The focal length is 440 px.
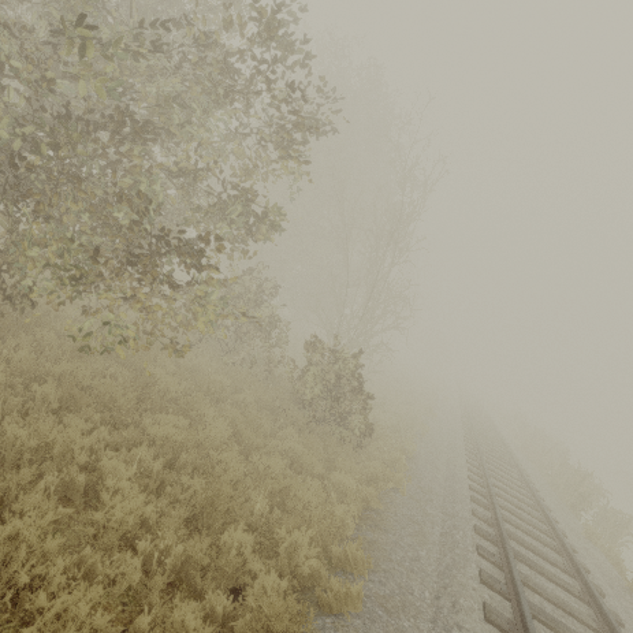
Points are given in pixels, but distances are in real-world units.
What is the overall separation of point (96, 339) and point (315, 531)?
3.99 meters

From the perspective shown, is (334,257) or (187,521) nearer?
(187,521)

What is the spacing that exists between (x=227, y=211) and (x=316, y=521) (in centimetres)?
537

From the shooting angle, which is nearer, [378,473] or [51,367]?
[51,367]

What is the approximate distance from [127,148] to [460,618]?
7982 mm

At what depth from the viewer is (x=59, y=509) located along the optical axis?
4.23 metres

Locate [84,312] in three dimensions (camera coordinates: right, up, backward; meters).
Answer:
(-3.57, 0.06, -6.39)

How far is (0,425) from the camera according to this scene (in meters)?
5.12

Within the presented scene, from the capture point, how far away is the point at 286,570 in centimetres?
513

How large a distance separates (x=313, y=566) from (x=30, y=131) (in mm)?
7092

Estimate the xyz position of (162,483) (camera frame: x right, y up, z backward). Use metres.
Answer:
(-2.14, -2.30, -5.91)

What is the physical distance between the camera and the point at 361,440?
437 inches

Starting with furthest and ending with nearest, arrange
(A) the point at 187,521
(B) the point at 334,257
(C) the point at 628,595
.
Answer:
(B) the point at 334,257 → (C) the point at 628,595 → (A) the point at 187,521

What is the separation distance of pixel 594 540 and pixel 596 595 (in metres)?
6.34

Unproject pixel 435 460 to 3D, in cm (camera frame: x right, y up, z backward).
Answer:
(341, -419, -1326)

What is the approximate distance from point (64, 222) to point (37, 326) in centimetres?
283

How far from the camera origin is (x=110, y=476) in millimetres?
5028

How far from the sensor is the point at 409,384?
30.6 metres

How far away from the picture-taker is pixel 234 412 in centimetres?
853

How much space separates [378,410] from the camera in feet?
52.3

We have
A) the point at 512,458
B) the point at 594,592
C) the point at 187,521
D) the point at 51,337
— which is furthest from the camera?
the point at 512,458

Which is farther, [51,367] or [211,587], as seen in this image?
[51,367]
